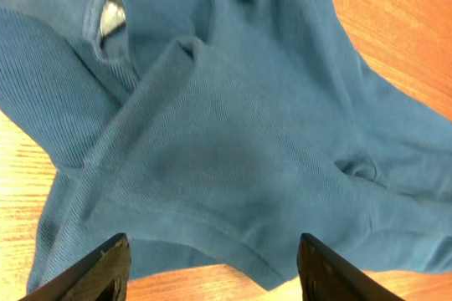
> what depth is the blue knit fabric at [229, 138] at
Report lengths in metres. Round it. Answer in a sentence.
From where the picture was taken, the blue knit fabric is about 0.16 m away.
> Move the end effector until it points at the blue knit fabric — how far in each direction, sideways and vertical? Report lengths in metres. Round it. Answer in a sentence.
For a straight-on approach to the blue knit fabric, shift the end effector 0.01 m to the right and 0.01 m up.
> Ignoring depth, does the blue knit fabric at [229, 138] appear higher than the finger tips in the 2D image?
Yes.
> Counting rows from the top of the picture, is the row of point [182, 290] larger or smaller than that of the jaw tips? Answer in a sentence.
The row number is larger for point [182, 290].
